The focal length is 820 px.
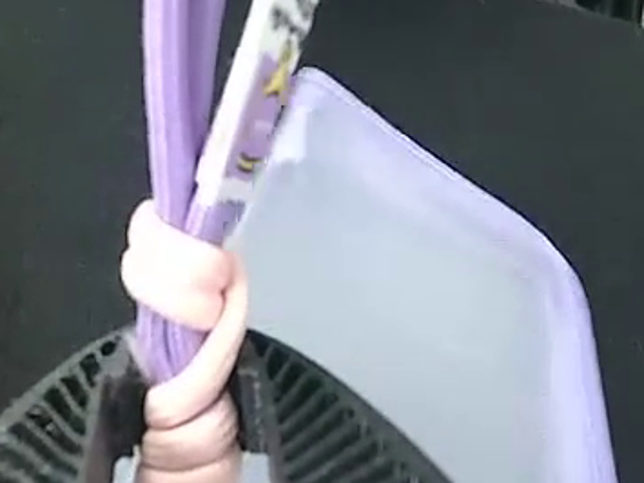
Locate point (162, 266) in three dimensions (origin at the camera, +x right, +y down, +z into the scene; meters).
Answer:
(-0.022, 0.003, 0.110)

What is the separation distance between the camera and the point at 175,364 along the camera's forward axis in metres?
0.117

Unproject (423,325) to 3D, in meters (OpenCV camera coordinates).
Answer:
(0.037, 0.031, 0.310)

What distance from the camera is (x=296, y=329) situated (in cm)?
30.0

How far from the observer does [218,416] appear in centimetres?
11.8

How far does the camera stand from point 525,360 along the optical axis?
31.1cm

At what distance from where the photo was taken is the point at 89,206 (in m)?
0.305

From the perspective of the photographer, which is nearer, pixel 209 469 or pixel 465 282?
pixel 209 469

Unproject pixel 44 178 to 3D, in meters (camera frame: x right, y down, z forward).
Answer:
(-0.106, -0.024, 0.306)

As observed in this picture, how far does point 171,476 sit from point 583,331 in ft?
0.760

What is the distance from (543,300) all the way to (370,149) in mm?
88

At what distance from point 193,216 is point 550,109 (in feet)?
0.928

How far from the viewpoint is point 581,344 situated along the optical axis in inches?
12.42

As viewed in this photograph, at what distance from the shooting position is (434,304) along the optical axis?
1.030 feet

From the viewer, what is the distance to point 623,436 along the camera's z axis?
1.014 ft

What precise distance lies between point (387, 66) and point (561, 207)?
93 mm

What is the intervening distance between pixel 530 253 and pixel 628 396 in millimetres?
62

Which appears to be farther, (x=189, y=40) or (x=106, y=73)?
(x=106, y=73)

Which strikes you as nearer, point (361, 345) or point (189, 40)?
point (189, 40)

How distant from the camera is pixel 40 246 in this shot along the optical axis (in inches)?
11.62

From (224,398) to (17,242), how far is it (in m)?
0.201
